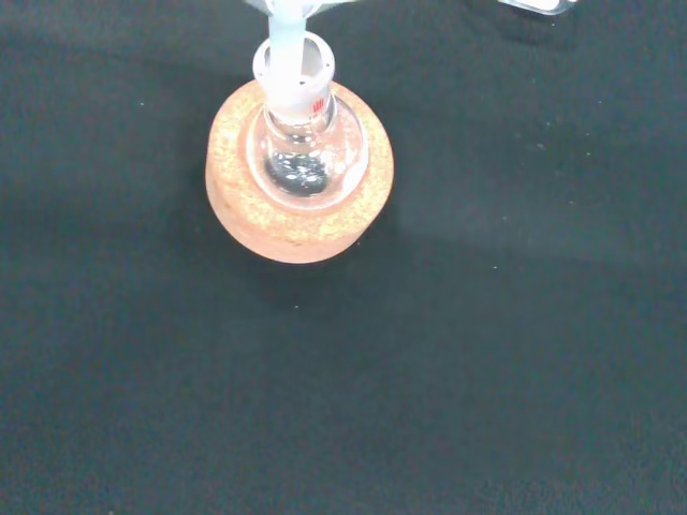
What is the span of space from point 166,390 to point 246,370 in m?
0.032

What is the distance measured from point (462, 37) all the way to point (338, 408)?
206 millimetres

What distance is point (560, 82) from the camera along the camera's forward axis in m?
0.358

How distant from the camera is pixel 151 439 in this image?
254 mm

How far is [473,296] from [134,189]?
0.159 meters

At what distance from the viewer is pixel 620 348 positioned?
319mm

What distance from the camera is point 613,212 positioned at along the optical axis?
34.1 centimetres

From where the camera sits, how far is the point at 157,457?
0.252 m

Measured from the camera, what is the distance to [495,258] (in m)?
0.316

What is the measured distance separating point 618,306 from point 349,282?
13.7cm

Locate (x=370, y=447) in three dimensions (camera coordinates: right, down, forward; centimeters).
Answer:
(1.0, 7.9, 27.4)

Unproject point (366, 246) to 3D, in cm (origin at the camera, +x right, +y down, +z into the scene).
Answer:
(0.9, -0.6, 30.0)

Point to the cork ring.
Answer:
[298, 220]

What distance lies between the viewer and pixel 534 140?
0.342 m

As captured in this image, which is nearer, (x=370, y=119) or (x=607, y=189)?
(x=370, y=119)

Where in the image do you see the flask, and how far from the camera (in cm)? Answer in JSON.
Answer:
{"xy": [303, 150], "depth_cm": 25.7}

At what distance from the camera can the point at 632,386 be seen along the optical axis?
315 millimetres

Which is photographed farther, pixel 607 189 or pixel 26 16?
pixel 607 189

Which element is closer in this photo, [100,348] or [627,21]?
[100,348]

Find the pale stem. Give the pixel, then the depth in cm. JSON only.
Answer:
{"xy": [284, 44], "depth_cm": 20.5}
